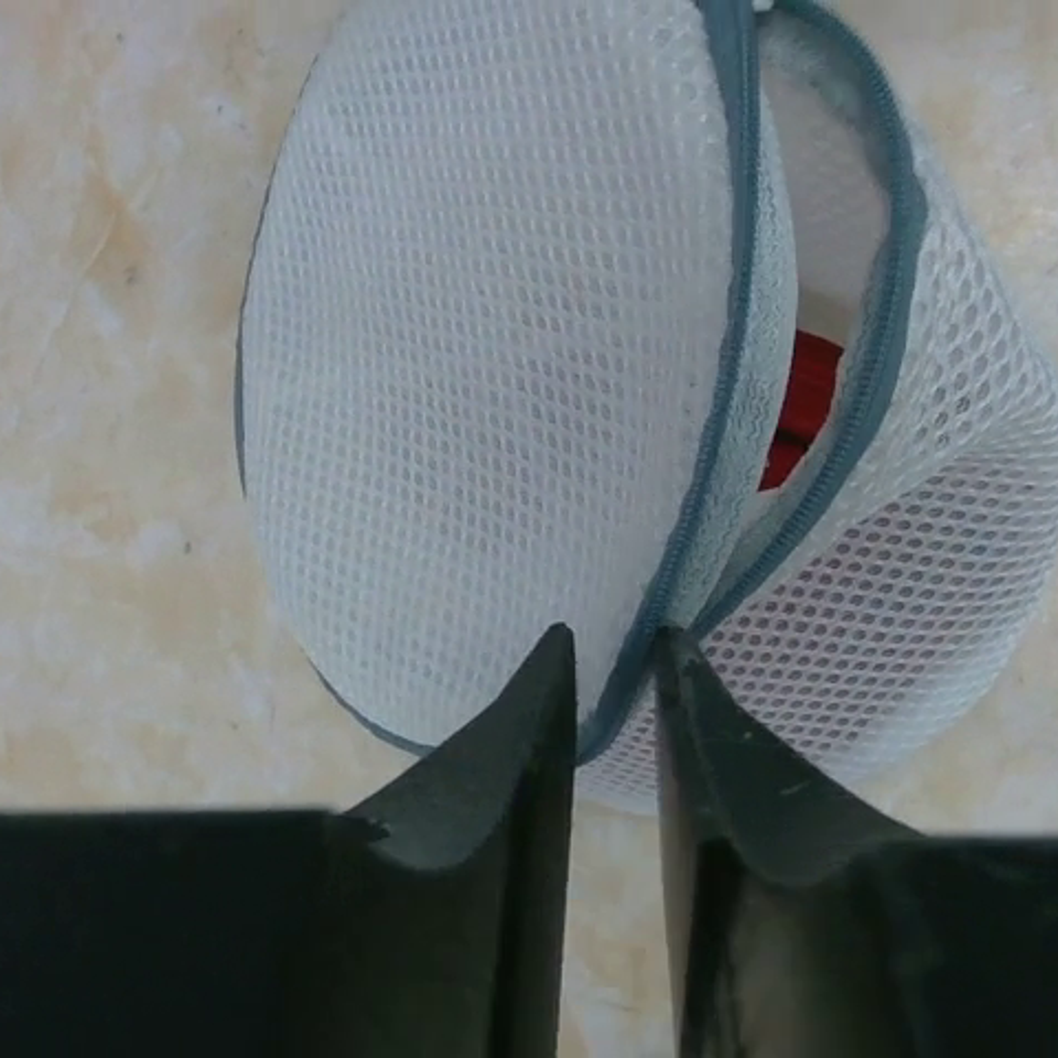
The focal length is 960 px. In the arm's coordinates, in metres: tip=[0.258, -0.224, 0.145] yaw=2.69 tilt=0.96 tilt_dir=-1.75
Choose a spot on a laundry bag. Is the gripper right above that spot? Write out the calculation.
Laundry bag: at (651, 391)
Going straight down, the gripper lands at: (776, 616)
Gap right in the image ≈ 0.006 m (measured parallel to the ground, though from here the point appears left of the landing spot)
Gap up in the image ≈ 0.041 m
Image right, in the arm's axes = (cos(yaw), sin(yaw)) = (cos(2.69), sin(2.69)) = (-0.900, 0.436)
Image up, in the arm's axes = (-sin(yaw), cos(yaw)) = (-0.436, -0.900)
Move = gap right * image right + gap up * image up = 0.006 * (-0.900, 0.436) + 0.041 * (-0.436, -0.900) = (-0.023, -0.034) m
New position = tip + move = (0.258, -0.224) + (-0.023, -0.034) = (0.235, -0.258) m
Length of the move = sqrt((-0.023)^2 + (-0.034)^2) = 0.041 m
Lined up (within 0.02 m)? 0.041 >= 0.02, so no
